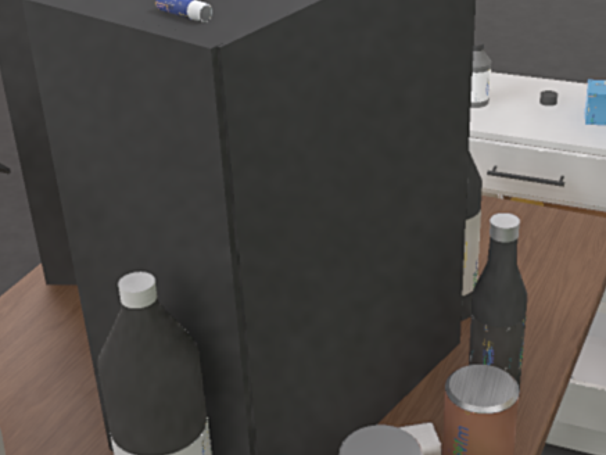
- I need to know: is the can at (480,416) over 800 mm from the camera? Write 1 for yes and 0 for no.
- 1
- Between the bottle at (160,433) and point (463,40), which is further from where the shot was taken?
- Point (463,40).
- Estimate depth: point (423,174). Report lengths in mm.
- 1067 mm.
